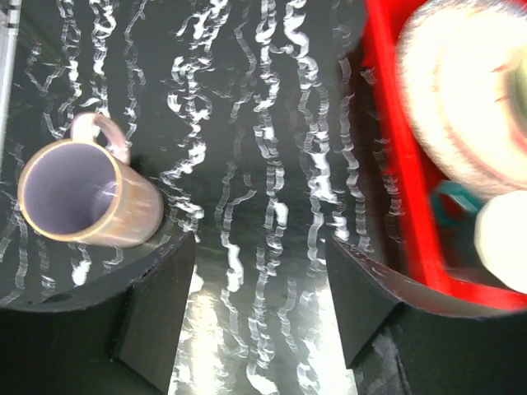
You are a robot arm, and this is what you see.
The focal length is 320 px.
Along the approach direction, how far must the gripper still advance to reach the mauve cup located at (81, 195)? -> About 14.0cm.
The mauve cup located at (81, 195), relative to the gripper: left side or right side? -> It's left for the mauve cup located at (81, 195).
